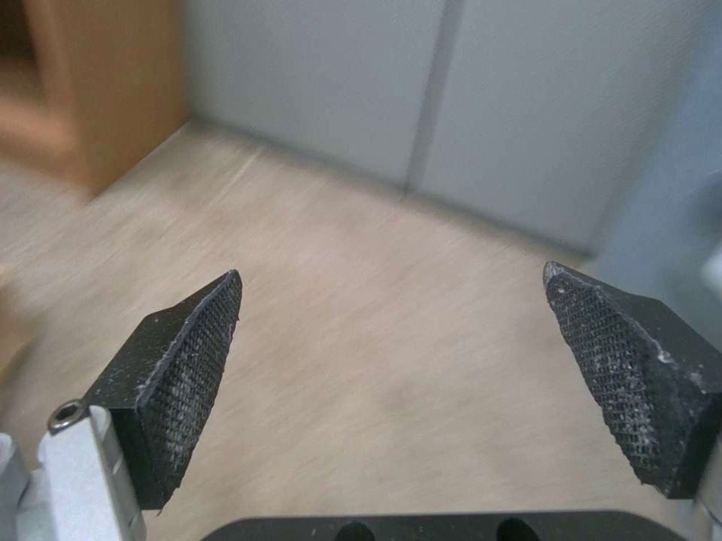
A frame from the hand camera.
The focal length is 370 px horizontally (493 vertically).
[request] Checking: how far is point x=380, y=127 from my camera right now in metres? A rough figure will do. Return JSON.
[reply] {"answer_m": 0.77}
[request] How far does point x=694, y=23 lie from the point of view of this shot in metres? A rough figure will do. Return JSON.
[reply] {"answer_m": 0.57}
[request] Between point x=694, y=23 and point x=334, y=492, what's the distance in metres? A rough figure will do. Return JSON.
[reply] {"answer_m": 0.74}
